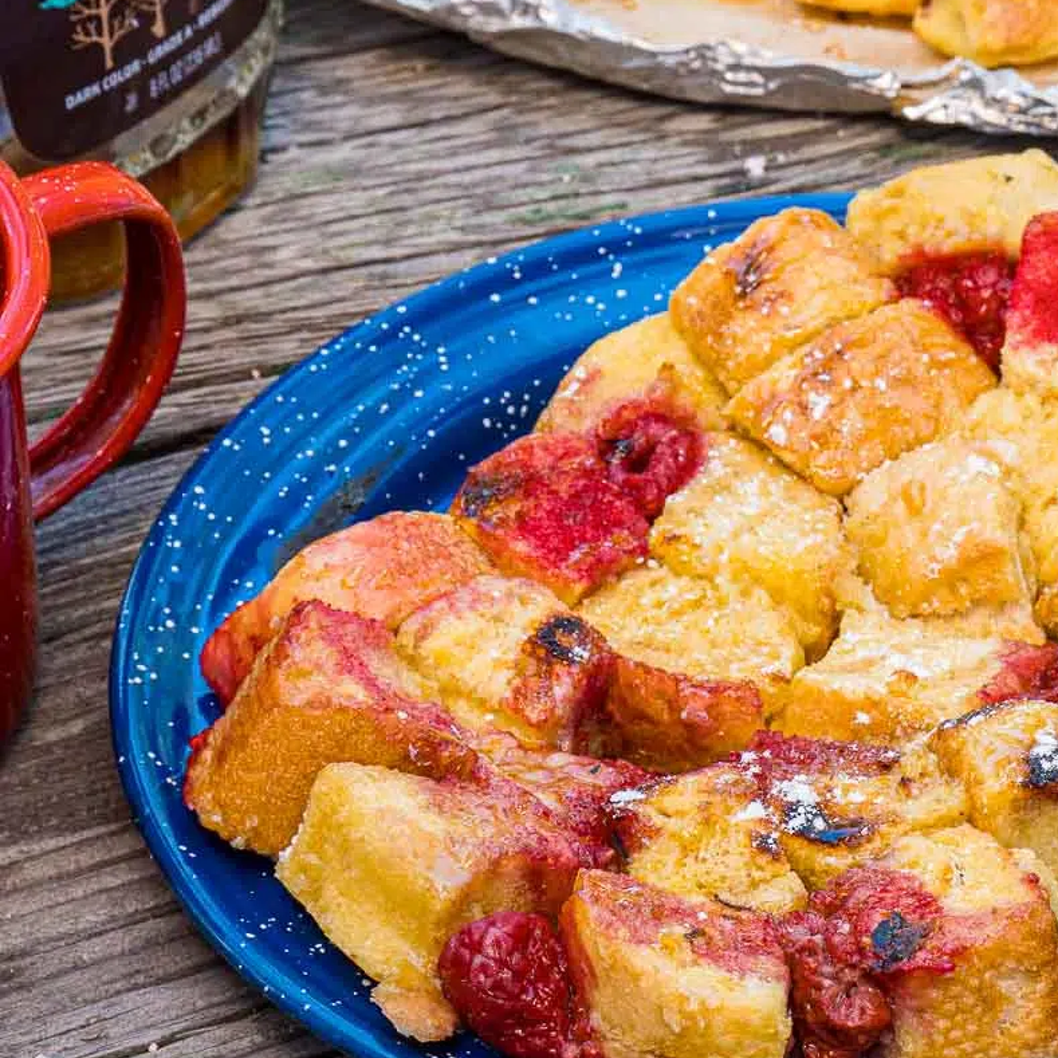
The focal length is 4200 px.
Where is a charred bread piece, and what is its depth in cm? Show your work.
Location: (423, 872)
Opposite edges: (298, 901), (594, 842)
Span in pixels = √((594 - 298)² + (901 - 842)²) = 302 px
Actual span ≈ 4.5 cm
Depth = focal length · actual span / span in pixels = 4200 · 4.5 / 302 = 62.6 cm
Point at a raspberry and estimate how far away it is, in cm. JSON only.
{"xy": [519, 992], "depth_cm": 61.6}
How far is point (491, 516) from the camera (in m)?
0.694
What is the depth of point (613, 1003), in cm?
61.0
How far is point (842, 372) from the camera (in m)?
0.708
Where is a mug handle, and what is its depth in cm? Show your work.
Location: (129, 334)
Opposite edges: (90, 483), (121, 174)
Span in pixels = √((121 - 90)² + (483 - 174)²) = 311 px
Actual span ≈ 5.3 cm
Depth = focal length · actual span / span in pixels = 4200 · 5.3 / 311 = 71.6 cm
